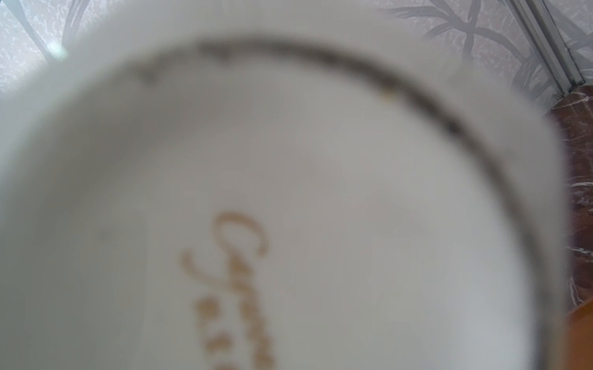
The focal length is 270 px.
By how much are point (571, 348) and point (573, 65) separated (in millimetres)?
564

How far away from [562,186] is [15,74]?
3.544 feet

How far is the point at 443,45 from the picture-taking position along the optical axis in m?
0.60

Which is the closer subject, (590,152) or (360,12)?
(590,152)

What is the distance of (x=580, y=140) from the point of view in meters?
0.48

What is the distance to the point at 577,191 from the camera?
1.373 ft

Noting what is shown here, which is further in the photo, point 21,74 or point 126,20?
point 21,74

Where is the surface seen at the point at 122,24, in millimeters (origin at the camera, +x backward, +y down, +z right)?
(-470, -266, -310)

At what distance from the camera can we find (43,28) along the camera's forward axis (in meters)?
0.55

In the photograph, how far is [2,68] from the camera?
0.57 m

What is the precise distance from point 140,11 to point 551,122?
2.712 feet

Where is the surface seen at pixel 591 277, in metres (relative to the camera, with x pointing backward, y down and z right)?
(-0.332, 0.106, 0.355)

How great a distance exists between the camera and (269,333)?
6.8 centimetres

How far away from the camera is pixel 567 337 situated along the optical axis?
30.4 cm

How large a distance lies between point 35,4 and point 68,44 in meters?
0.09

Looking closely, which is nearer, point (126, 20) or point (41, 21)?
point (126, 20)

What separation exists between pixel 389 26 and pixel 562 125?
1.229 feet

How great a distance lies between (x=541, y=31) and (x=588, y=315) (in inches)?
21.06

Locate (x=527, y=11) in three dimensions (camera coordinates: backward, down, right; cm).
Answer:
(-56.6, -32.4, 46.1)

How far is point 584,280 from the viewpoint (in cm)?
33.4

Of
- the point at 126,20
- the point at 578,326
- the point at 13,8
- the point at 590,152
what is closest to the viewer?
the point at 578,326

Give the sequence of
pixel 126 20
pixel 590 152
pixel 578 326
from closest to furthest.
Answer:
pixel 578 326 → pixel 590 152 → pixel 126 20

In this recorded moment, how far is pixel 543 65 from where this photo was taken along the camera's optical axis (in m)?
0.61
